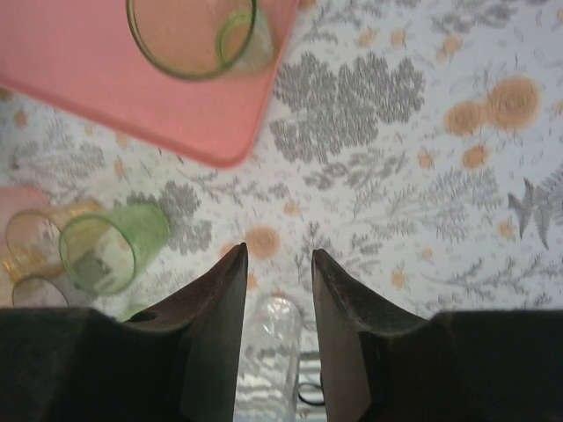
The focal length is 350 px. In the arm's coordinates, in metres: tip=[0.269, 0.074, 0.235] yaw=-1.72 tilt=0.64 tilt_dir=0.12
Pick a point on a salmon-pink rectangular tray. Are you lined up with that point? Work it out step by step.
Salmon-pink rectangular tray: at (71, 54)
Going straight down, the gripper lands at: (324, 174)
Error right in the image ≈ -0.277 m
Error up in the image ≈ 0.124 m
Image right, in the arm's axes = (cos(yaw), sin(yaw)) = (cos(-1.72), sin(-1.72)) = (-0.149, -0.989)
Image up, in the arm's axes = (-sin(yaw), cos(yaw)) = (0.989, -0.149)
Move = error right × image right + error up × image up = -0.277 × (-0.149, -0.989) + 0.124 × (0.989, -0.149) = (0.164, 0.255) m
New position = tip + move = (0.269, 0.074) + (0.164, 0.255) = (0.433, 0.329) m
Length of the move = √(0.164² + 0.255²) = 0.303 m
Lined up (within 0.02 m)? 0.303 ≥ 0.02, so no
